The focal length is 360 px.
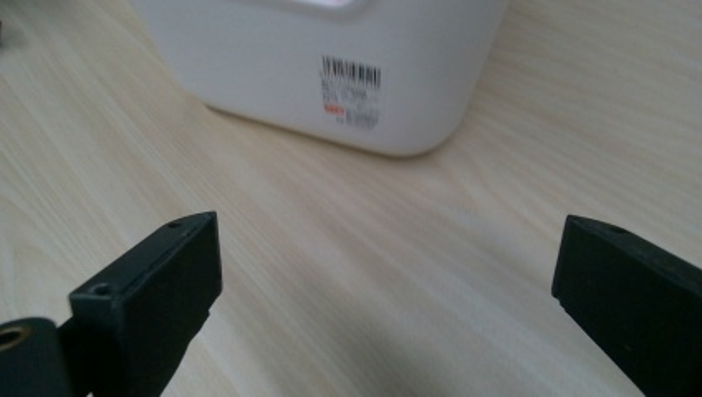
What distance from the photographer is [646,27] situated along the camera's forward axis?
0.25 metres

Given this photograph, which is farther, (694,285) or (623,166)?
(623,166)

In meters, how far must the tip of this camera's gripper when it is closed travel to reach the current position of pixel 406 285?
0.06

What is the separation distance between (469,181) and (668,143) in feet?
0.38

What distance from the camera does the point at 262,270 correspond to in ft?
0.54

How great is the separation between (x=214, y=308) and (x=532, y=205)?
15.7 centimetres

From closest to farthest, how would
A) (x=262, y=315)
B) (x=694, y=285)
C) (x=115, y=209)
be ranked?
(x=694, y=285) < (x=262, y=315) < (x=115, y=209)

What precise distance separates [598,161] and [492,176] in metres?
0.06

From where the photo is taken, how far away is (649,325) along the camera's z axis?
0.07 m

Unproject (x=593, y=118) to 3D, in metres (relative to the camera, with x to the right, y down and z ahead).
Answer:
(0.142, -0.047, 0.209)

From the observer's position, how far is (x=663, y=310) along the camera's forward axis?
0.209 ft

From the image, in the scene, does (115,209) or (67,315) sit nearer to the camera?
(67,315)

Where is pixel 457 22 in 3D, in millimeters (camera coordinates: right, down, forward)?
(36, -59, 120)

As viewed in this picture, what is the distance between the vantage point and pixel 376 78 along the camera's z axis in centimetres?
14.2

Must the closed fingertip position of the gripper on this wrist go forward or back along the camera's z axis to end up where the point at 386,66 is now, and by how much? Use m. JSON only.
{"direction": "forward", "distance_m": 0.024}

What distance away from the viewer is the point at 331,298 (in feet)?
0.51

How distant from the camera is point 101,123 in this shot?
0.705ft

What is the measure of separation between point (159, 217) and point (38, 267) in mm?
57

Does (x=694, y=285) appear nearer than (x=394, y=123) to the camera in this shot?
Yes

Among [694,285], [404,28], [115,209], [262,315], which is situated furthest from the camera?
[115,209]

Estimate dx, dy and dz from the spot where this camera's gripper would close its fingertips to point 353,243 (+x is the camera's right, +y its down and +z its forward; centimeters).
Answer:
(-0.7, 1.5, 5.7)

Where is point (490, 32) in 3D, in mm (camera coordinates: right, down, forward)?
(53, -63, 136)

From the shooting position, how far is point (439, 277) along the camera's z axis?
0.16 metres

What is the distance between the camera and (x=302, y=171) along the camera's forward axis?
0.19m

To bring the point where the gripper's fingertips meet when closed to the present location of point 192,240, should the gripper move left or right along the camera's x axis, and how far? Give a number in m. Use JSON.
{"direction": "left", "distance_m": 0.043}

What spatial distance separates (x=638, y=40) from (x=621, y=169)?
0.12m
